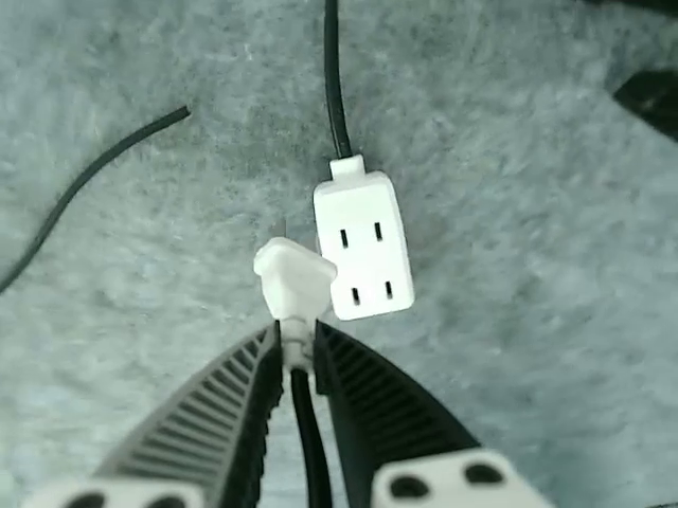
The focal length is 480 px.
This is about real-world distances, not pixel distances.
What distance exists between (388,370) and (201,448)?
0.042m

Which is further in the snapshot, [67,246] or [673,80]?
[67,246]

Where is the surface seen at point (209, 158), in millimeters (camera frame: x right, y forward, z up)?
(-47, 177, 36)

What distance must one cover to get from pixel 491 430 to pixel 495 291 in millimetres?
67

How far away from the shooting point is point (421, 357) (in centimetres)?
20.2

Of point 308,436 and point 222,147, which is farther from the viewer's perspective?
point 222,147

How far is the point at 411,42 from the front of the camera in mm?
163

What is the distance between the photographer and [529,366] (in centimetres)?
20.2

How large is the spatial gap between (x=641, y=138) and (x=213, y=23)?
6.11 inches

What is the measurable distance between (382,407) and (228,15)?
0.138 meters

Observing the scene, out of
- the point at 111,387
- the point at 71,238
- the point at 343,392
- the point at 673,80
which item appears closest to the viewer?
the point at 343,392

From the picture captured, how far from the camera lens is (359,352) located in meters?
0.113

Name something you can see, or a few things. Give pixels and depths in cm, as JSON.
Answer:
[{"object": "outlet", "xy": [362, 251], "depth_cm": 16.8}, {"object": "plug", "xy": [295, 277], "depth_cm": 13.7}]

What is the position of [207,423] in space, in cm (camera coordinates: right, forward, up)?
(-2.4, 8.8, -3.1)

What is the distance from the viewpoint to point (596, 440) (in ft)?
0.699

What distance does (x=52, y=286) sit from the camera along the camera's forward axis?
19.5 centimetres

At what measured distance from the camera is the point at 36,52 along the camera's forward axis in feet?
0.549

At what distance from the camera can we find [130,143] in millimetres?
175
